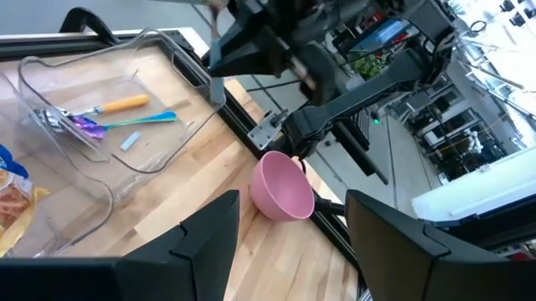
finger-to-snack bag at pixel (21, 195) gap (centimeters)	25.4
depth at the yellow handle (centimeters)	46.2
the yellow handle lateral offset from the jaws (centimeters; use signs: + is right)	-24.3
